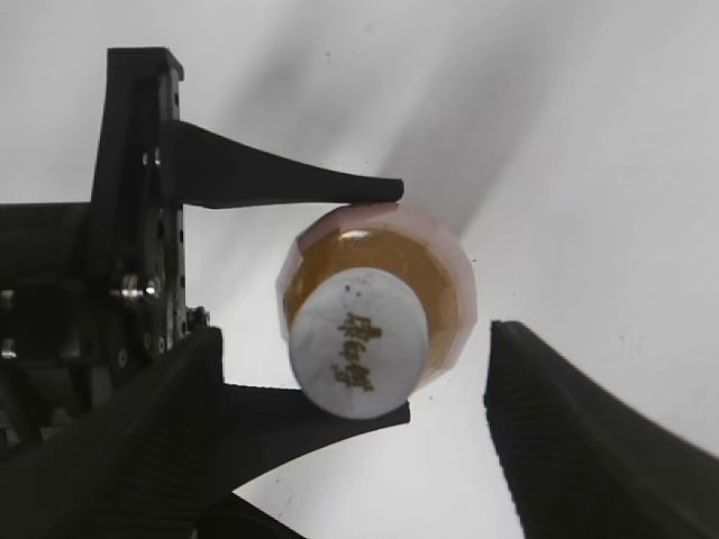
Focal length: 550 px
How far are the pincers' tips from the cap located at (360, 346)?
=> 0.8 cm
